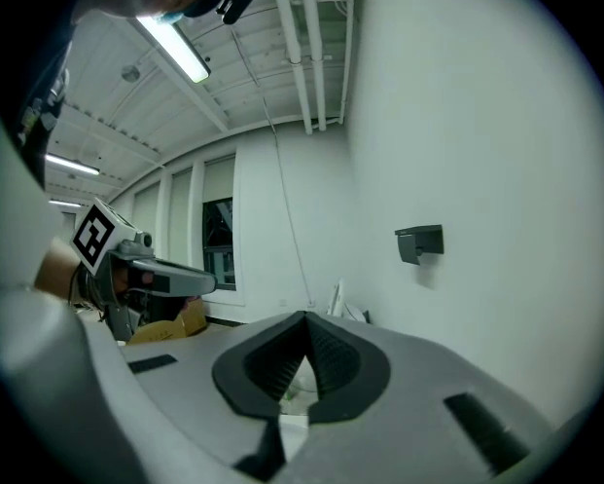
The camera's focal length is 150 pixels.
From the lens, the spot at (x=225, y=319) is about 1.76 meters away.
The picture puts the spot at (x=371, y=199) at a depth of 1.08 meters.
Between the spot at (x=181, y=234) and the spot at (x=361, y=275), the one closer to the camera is the spot at (x=361, y=275).
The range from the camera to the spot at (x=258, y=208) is 1.75 meters.
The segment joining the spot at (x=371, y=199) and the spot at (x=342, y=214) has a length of 0.50 meters.
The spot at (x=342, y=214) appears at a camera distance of 1.57 meters.
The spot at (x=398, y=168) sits 0.61 meters from the camera.
